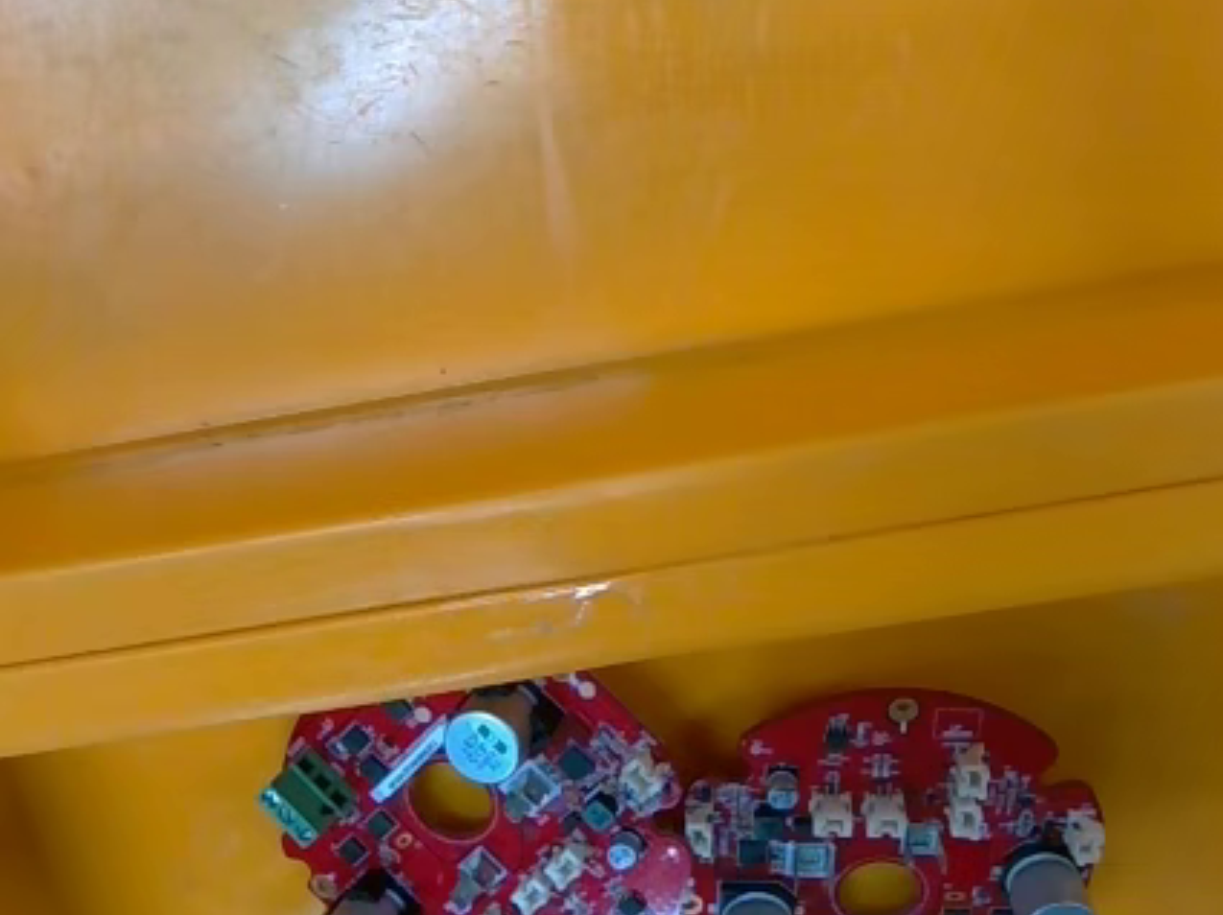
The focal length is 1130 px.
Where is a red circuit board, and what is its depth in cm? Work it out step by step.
Position in the image: (879, 766)
Edge pixels: (692, 847), (1100, 847)
Span in the image = 1100 − 692 = 408 px
True span ≈ 8.7 cm
Distance from the camera = focal length × true span / span in the image = 1130 × 8.7 / 408 = 24.1 cm
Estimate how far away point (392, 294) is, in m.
0.223
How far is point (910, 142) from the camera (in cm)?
21.4
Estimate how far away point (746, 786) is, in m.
0.240
